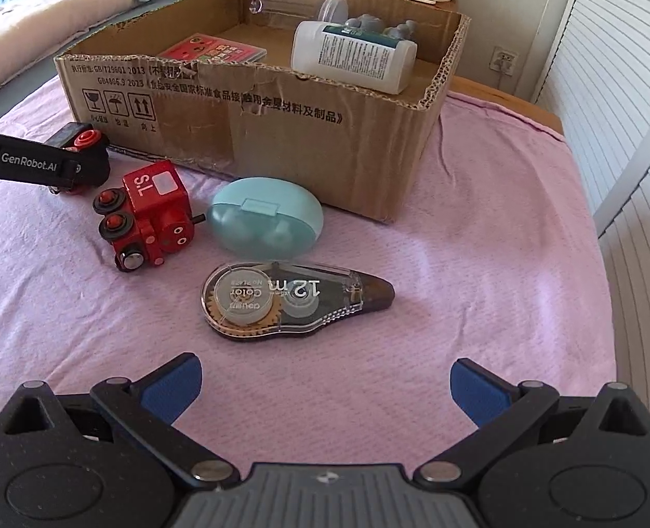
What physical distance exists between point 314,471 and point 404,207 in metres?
0.187

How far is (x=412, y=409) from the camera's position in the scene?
0.151m

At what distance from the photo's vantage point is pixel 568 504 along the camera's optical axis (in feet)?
0.139

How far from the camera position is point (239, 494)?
0.167 feet

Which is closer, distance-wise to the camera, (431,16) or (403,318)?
(403,318)

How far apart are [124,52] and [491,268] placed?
1.032 ft

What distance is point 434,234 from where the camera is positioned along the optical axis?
21.2 cm

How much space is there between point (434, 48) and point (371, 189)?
24.3 centimetres

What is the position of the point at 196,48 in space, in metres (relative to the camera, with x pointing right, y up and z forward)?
(-0.113, 0.190, 0.289)

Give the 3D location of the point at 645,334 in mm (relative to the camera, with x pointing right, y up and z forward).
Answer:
(372, -80, 330)

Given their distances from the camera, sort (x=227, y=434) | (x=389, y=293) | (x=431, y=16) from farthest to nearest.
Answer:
(x=431, y=16) > (x=389, y=293) > (x=227, y=434)

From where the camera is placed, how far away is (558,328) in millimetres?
174

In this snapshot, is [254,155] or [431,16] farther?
[431,16]

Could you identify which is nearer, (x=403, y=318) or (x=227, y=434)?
(x=227, y=434)

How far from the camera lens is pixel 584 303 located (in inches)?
7.32

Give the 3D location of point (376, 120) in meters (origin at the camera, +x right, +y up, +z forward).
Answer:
(0.023, 0.064, 0.163)

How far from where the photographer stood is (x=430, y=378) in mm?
160

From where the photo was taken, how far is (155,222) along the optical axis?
0.177 m

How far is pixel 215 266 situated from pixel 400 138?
0.108 meters

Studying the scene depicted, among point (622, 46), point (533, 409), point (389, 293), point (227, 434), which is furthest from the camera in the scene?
point (622, 46)

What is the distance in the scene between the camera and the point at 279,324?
163 mm

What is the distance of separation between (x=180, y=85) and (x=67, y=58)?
102 millimetres

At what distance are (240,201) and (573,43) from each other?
3.539 ft
